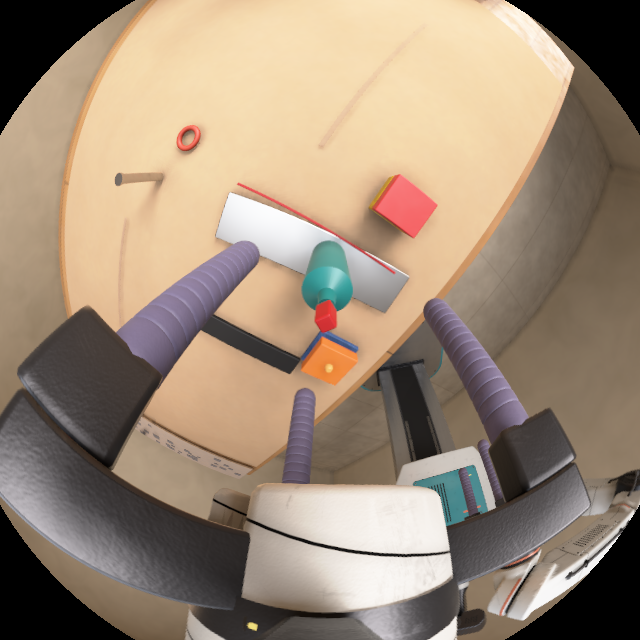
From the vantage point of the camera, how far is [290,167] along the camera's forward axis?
10.60 inches

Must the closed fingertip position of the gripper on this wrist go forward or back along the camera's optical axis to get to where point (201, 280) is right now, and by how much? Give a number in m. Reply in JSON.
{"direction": "back", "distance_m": 0.078}

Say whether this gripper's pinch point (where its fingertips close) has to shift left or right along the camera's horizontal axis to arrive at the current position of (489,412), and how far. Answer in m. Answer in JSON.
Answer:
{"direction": "right", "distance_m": 0.053}

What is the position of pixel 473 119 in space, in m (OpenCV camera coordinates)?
(0.248, -0.324, 0.191)

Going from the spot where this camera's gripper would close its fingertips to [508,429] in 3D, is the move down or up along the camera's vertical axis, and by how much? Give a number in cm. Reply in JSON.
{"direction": "down", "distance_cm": 3.2}

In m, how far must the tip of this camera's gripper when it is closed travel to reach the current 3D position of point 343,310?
0.253

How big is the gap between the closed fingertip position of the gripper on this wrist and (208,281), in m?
0.088

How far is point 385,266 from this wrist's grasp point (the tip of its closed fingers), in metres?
0.228

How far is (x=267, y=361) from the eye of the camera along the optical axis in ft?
1.477

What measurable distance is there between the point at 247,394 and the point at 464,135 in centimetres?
71.2

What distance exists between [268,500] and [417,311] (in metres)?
0.403

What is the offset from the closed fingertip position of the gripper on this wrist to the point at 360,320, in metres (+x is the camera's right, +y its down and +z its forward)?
(0.067, -0.002, 0.259)

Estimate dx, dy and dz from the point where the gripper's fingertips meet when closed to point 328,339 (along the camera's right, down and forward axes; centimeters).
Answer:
(0.9, 3.3, 27.2)

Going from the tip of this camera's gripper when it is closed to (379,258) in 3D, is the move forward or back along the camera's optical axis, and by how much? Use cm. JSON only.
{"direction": "forward", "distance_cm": 19.2}

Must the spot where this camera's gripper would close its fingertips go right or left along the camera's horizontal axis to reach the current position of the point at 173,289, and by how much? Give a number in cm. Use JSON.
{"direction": "left", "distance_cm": 4.8}

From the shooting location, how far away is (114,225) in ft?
0.990

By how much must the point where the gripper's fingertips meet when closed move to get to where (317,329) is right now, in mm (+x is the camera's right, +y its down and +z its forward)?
(-11, 15, 273)

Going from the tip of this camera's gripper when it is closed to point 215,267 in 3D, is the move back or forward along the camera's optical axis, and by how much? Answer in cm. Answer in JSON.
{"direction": "back", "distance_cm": 6.8}

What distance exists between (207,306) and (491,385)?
0.101m

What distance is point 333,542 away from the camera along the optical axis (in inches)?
0.91
